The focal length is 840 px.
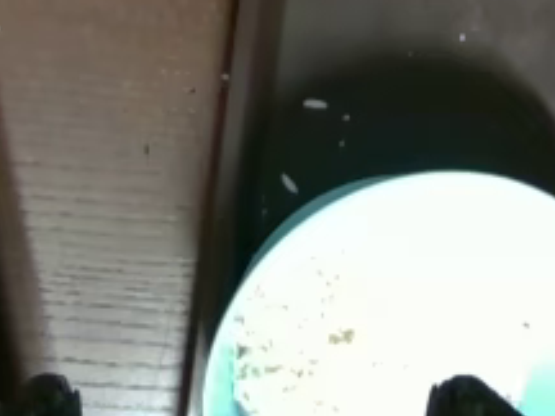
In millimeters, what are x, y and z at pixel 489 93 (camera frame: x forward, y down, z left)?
(252, -35, -64)

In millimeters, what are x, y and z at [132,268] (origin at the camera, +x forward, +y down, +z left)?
(250, 17, 43)

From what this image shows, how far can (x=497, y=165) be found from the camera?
25.8cm

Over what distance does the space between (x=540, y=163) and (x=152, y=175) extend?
11.9 cm

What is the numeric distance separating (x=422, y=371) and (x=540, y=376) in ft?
0.118

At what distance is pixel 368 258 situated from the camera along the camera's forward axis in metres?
0.242

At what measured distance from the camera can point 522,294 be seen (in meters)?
0.249

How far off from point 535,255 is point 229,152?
0.090 metres

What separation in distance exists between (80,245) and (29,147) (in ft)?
0.106

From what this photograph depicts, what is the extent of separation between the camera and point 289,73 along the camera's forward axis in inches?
9.44

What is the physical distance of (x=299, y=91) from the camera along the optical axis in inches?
9.52

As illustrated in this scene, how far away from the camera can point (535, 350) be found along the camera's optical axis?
25.8cm

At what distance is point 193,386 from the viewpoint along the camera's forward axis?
26.3 cm

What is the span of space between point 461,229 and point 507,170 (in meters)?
0.034

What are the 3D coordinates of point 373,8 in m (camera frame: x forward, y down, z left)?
(0.239, -0.058, -0.028)

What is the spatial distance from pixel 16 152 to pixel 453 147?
12.9 centimetres

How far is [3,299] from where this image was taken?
0.246 m

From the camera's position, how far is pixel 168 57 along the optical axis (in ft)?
0.771
